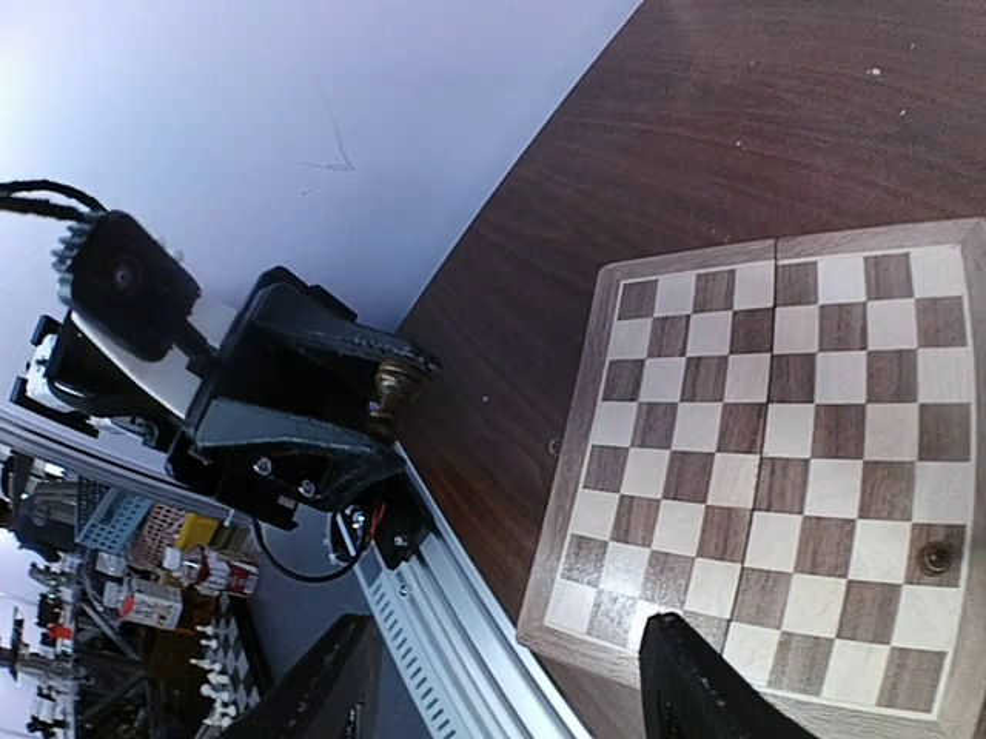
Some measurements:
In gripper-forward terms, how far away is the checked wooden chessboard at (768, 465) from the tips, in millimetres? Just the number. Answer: 152
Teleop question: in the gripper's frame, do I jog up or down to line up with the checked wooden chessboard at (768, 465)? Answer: down
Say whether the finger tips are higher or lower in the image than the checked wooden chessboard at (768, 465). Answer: lower
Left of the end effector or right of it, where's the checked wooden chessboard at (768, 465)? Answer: right
